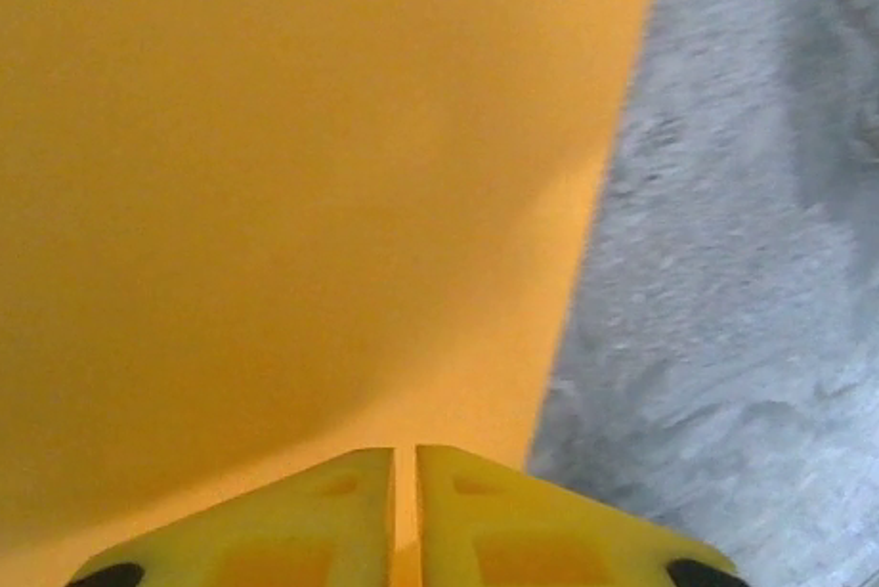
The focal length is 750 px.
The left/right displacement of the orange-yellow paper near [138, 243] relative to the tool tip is 1 inch to the left.
